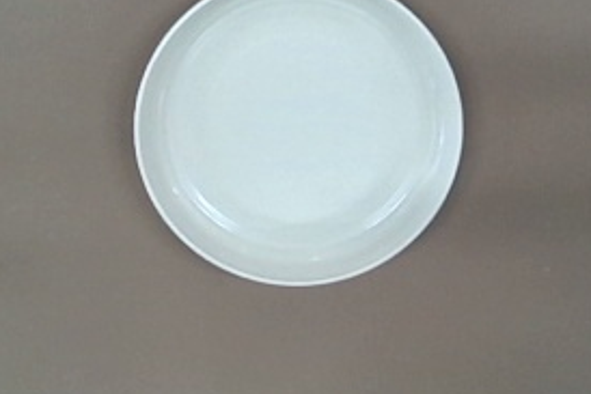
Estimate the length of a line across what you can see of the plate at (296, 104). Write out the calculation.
Actual size ≈ 19.8 cm
Edges: (134, 128), (462, 128)
Size in the image = 462 - 134 = 328 px
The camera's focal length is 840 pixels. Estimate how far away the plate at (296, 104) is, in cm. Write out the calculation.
Distance = focal length * actual size / size in the image = 840 * 19.8 / 328 = 50.7 cm
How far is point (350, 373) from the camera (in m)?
0.582
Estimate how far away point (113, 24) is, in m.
0.506
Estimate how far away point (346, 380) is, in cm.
58.3
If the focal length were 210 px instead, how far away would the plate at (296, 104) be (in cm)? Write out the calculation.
Distance = focal length * actual size / size in the image = 210 * 19.8 / 328 = 12.7 cm
